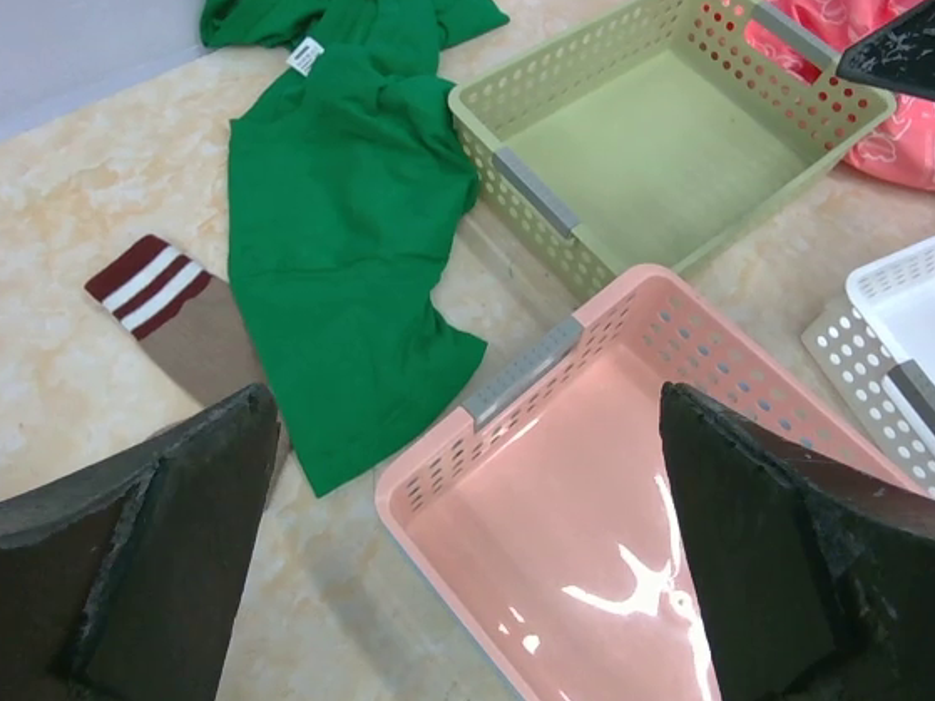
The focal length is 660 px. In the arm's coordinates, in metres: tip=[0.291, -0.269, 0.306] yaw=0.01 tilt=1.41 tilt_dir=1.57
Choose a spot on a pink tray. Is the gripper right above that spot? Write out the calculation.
Pink tray: pixel (529, 507)
Spot straight below the gripper: (456, 584)
Offset right in the picture ~ 0.042 m
Offset up in the picture ~ 0.043 m
Picture right, in the arm's axes = (cos(yaw), sin(yaw)) = (cos(0.01), sin(0.01)) = (1.000, 0.010)
Picture up, in the arm's axes = (-sin(yaw), cos(yaw)) = (-0.010, 1.000)
Move = offset right * picture right + offset up * picture up = 0.042 * (1.000, 0.010) + 0.043 * (-0.010, 1.000) = (0.042, 0.043) m
New position = tip + move = (0.291, -0.269) + (0.042, 0.043) = (0.333, -0.226) m
Distance to move = sqrt(0.042**2 + 0.043**2) = 0.060 m
Lined up (within 0.02 m)? 0.060 >= 0.02, so no
